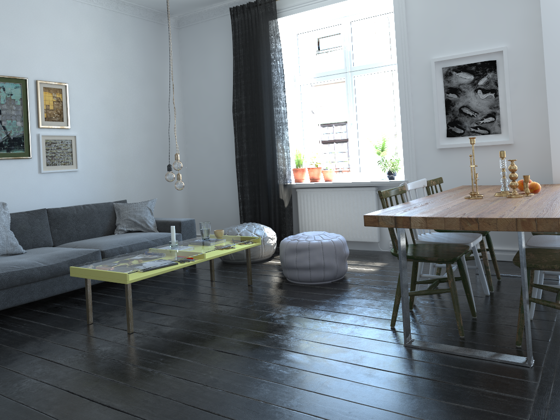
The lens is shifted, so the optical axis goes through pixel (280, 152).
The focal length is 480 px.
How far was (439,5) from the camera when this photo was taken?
474 cm

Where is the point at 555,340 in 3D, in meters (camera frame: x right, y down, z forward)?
(1.46, 0.99, 2.55)

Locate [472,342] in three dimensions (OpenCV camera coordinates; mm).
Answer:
(1037, 1022, 2597)

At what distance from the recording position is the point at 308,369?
7.81 ft

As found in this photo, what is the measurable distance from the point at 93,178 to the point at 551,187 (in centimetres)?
457

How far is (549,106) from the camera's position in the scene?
13.3 ft

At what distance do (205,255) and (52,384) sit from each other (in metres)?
1.36

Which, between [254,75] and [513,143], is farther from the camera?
[254,75]

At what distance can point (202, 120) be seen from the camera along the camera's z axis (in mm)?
6523

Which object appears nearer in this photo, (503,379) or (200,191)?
(503,379)

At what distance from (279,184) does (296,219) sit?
51 cm

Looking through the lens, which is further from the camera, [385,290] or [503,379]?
[385,290]

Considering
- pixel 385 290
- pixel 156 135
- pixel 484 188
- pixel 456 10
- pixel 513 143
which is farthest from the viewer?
pixel 156 135

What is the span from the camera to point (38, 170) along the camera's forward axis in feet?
16.2

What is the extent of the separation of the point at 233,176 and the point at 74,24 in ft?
8.46

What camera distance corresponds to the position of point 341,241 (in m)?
4.12

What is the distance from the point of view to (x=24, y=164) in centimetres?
484

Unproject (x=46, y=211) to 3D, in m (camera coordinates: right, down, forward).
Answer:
(-2.24, 0.57, 4.63)

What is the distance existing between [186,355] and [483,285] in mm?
2106

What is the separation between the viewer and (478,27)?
4.55 metres

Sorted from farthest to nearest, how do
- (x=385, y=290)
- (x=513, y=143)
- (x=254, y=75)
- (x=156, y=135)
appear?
1. (x=156, y=135)
2. (x=254, y=75)
3. (x=513, y=143)
4. (x=385, y=290)

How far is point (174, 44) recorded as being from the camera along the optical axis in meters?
6.66

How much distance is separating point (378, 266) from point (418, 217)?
2231 millimetres
